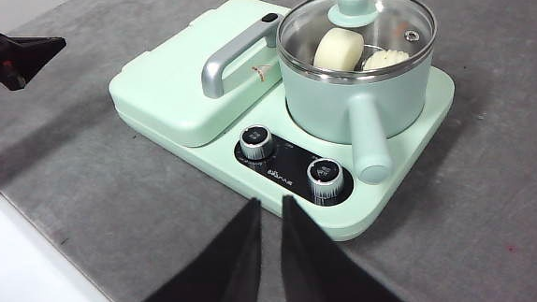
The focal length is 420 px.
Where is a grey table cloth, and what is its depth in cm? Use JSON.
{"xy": [464, 242], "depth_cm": 39.3}
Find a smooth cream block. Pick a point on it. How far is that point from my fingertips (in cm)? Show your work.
Where the fingertips would meet: at (272, 211), depth ≈ 12.3 cm
Smooth cream block: at (340, 50), depth ≈ 44.1 cm
Forward = object depth - fingertip depth = 44.1 - 12.3 = 31.8 cm
Right of the fingertips ≈ 7.3 cm
Down from the fingertips ≈ -9.2 cm
Straight-line distance = sqrt(forward^2 + right^2 + down^2) = sqrt(31.8^2 + 7.3^2 + (-9.2)^2) = 33.9 cm
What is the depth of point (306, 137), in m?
0.446
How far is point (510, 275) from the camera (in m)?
0.365
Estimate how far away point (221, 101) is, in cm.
45.9
